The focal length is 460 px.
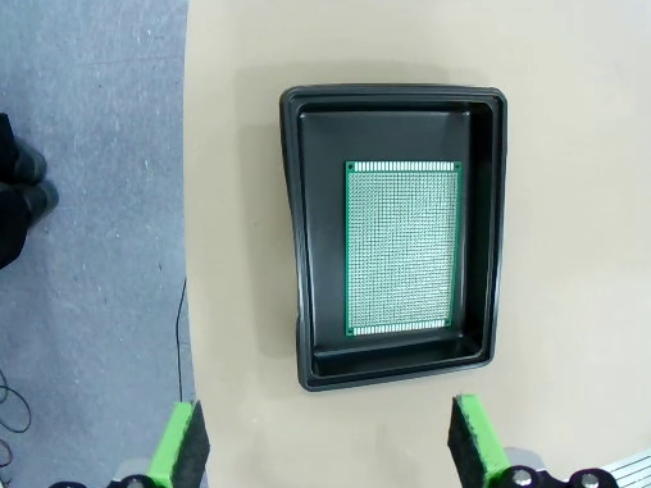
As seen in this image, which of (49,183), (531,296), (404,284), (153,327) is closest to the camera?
(404,284)

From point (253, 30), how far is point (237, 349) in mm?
208

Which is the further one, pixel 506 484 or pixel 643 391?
pixel 643 391

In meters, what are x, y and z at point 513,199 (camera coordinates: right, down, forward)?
(0.136, -0.033, 0.316)

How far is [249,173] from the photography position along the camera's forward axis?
0.281 m

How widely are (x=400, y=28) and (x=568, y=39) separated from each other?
138 millimetres

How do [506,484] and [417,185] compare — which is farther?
[417,185]

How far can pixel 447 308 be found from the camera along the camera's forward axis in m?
0.324

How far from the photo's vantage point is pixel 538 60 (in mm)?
295

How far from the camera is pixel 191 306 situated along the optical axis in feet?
0.967

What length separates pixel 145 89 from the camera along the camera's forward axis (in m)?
1.008

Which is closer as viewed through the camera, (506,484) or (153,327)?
(506,484)

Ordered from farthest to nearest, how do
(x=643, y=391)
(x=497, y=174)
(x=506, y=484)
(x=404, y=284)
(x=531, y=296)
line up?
(x=643, y=391)
(x=531, y=296)
(x=404, y=284)
(x=497, y=174)
(x=506, y=484)

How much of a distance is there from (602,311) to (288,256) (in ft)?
0.925

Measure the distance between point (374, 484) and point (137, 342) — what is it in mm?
971

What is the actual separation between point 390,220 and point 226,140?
0.382 feet

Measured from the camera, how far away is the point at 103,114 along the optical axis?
1.004 metres

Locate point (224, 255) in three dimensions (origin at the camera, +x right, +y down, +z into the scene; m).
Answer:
(-0.064, 0.007, 0.290)

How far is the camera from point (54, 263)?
3.504 ft

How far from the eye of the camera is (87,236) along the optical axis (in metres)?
1.068

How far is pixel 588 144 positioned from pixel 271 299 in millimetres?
269

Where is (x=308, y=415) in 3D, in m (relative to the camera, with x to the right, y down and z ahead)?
(-0.013, 0.128, 0.329)

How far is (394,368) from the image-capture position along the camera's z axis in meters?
0.301
